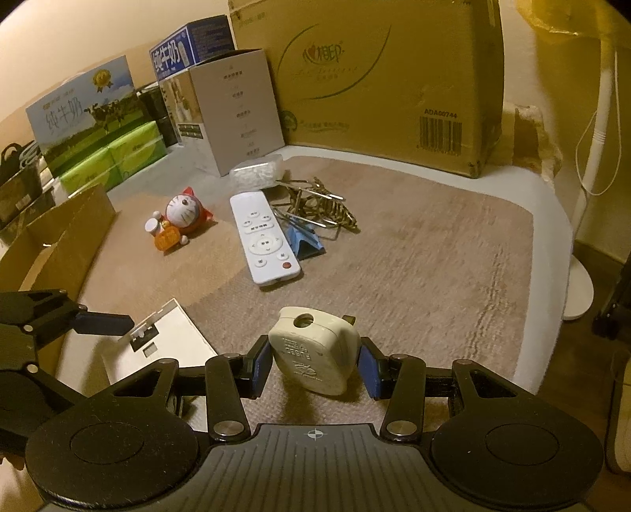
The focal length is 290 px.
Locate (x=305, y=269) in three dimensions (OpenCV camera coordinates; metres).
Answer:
(-0.007, -0.003, 0.246)

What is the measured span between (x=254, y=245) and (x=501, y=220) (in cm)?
24.0

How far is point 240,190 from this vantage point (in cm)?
32.8

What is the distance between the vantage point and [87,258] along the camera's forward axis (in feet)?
1.019

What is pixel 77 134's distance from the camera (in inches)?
17.77

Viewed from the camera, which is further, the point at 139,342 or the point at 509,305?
the point at 139,342

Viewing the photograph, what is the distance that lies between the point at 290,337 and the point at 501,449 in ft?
0.307

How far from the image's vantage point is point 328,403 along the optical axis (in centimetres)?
16.1

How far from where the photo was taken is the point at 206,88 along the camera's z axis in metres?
0.336

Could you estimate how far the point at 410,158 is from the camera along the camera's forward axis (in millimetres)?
352

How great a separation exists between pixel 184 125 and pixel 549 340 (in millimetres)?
551

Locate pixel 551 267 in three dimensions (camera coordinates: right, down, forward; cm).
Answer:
(23.0, -0.5, 21.7)

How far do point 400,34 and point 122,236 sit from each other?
44.1cm

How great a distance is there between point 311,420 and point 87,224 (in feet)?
1.281

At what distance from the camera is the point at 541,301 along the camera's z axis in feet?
0.608

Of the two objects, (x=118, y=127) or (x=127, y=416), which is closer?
(x=127, y=416)

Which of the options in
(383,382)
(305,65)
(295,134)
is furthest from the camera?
(295,134)

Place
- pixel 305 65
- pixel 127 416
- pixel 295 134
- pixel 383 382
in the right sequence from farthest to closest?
pixel 295 134 → pixel 305 65 → pixel 383 382 → pixel 127 416

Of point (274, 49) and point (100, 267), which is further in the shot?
point (274, 49)

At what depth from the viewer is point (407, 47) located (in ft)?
0.813

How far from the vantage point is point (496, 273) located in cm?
20.4

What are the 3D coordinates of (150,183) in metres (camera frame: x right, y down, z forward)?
(-0.313, -0.171, 0.484)
